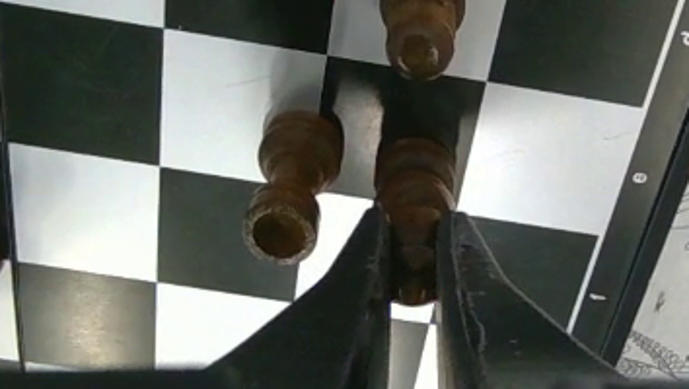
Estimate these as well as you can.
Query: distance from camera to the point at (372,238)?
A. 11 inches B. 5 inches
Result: B. 5 inches
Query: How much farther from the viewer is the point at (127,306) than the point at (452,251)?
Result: 3 inches
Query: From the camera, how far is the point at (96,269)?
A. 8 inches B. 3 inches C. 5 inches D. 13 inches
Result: A. 8 inches
